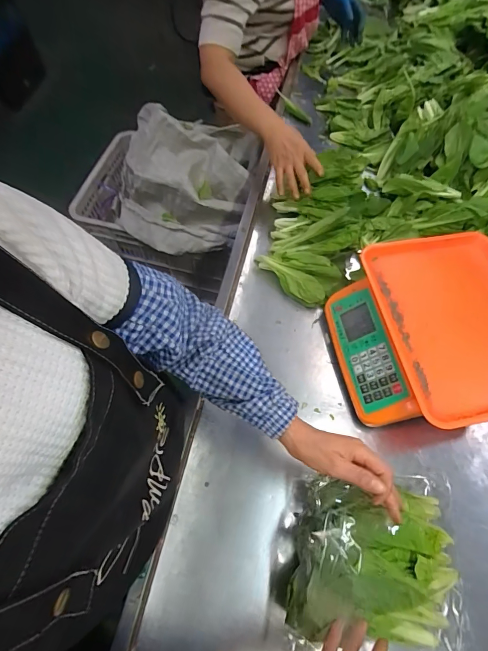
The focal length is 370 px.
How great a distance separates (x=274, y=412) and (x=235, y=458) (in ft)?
0.516

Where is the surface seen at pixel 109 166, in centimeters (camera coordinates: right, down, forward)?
(-43.2, -51.4, 119.8)

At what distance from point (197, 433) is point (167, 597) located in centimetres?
20.2

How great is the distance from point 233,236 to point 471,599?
819mm

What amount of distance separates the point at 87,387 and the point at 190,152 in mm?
740

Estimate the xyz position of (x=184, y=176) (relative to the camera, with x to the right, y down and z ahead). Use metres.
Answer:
(-0.139, -0.346, 0.861)

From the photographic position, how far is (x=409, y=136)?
2.402ft

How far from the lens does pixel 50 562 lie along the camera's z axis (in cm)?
24.6

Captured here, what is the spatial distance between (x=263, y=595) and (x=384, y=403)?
0.299 m

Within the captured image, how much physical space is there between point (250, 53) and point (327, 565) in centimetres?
110.6

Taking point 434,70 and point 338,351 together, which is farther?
point 434,70

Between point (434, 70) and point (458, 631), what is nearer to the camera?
point (458, 631)

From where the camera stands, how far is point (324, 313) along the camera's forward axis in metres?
0.647

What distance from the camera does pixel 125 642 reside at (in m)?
0.442

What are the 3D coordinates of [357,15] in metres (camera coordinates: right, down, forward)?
(0.299, -0.816, 0.954)

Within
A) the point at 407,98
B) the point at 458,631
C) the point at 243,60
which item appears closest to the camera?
the point at 458,631

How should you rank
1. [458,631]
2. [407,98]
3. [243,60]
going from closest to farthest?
[458,631]
[407,98]
[243,60]

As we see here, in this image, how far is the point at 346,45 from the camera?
1032 mm

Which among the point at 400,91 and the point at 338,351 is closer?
the point at 338,351

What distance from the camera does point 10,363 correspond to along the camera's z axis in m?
0.227

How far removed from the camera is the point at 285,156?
69.8 centimetres

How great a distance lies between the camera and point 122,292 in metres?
0.339

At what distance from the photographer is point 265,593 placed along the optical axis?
482mm
